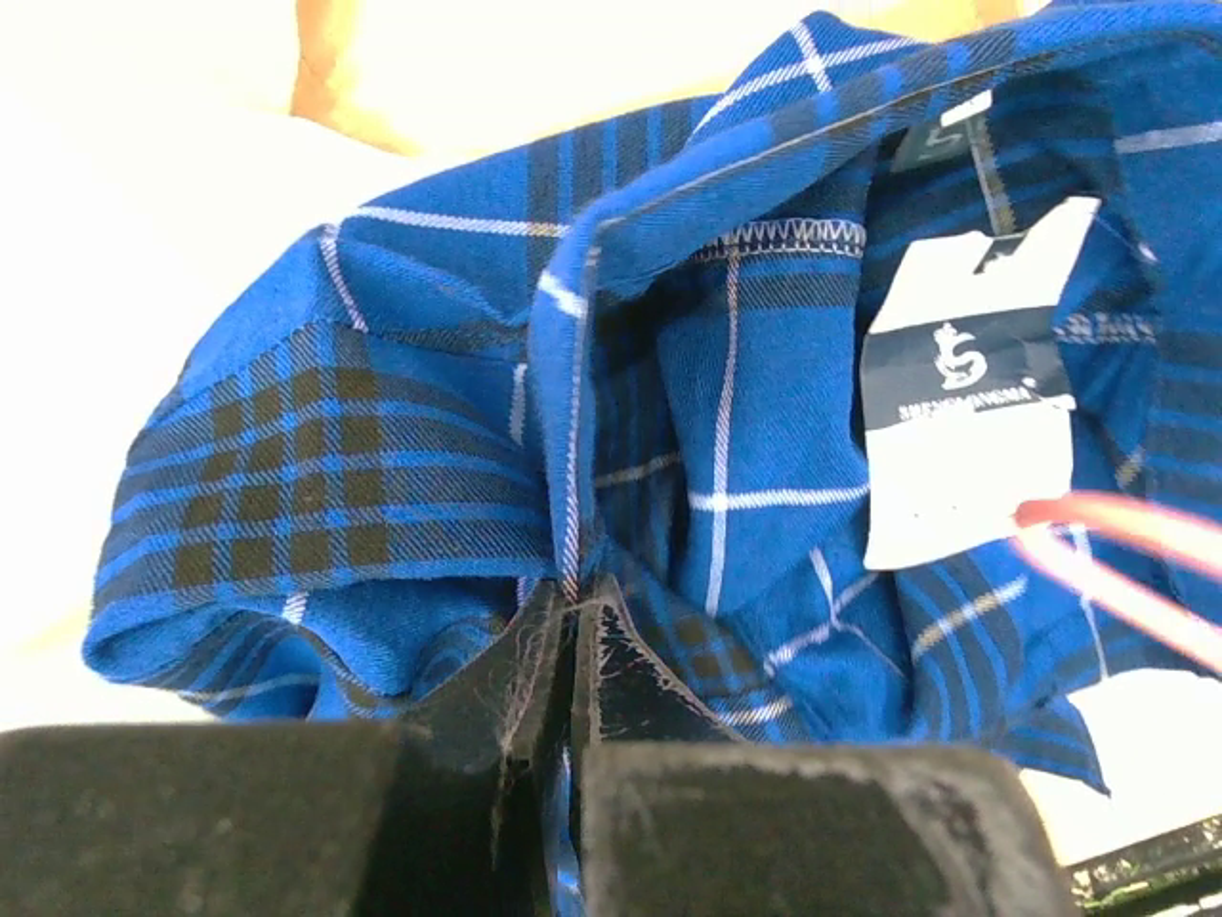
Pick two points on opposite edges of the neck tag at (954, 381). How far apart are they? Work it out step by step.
Actual size ≈ 5.3 cm
Edges: (859, 372), (1072, 393)
Apparent size = √((1072 - 859)² + (393 - 372)²) = 214 px
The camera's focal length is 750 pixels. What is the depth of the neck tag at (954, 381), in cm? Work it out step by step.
Distance from the camera = focal length · actual size / apparent size = 750 · 5.3 / 214 = 18.6 cm
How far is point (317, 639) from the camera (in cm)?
15.2
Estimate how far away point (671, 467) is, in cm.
19.5
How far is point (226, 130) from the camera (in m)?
0.185
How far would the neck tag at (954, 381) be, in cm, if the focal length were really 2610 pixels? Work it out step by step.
Distance from the camera = focal length · actual size / apparent size = 2610 · 5.3 / 214 = 64.6 cm
